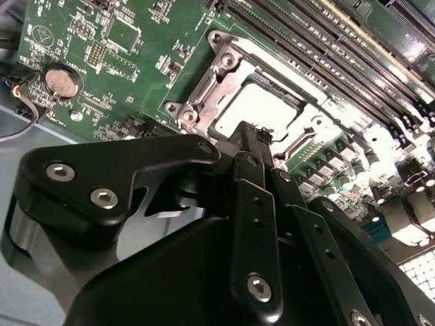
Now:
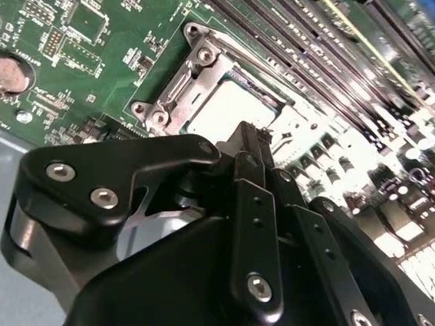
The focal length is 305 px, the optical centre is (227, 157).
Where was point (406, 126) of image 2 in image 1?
[433, 123]
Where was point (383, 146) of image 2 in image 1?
[407, 143]
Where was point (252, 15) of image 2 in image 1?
[271, 21]
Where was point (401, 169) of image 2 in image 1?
[430, 162]
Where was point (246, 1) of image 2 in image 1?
[265, 9]
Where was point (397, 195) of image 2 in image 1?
[424, 188]
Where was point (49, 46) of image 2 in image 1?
[92, 57]
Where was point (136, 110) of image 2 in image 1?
[169, 109]
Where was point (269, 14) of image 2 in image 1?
[288, 19]
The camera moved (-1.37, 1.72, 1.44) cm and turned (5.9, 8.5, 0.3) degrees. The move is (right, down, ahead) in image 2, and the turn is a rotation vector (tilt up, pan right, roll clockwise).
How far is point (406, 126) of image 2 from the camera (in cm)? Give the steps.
In image 1: (433, 123)
Lens distortion: small
With the camera's turn undone = (433, 123) rotated by (-5.9, -8.5, -0.3) degrees = (372, 155)
Shift in x = 372 - 406 = -34 px
Pixels from centre = 372 - 227 = 145 px
Depth = (focal length * move right - pixels from centre * move ahead) / shift = (305 * (-1.37) - 145 * 1.44) / (-34) = (-417.85 - 208.8) / (-34) = -626.65 / (-34) = 18.4 cm
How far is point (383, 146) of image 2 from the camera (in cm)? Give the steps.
In image 1: (407, 143)
Lens distortion: small
With the camera's turn undone = (407, 143) rotated by (-5.9, -8.5, -0.3) degrees = (351, 174)
Shift in x = 351 - 383 = -32 px
Pixels from centre = 351 - 227 = 124 px
Depth = (focal length * move right - pixels from centre * move ahead) / shift = (305 * (-1.37) - 124 * 1.44) / (-32) = (-417.85 - 178.56) / (-32) = -596.41 / (-32) = 18.6 cm
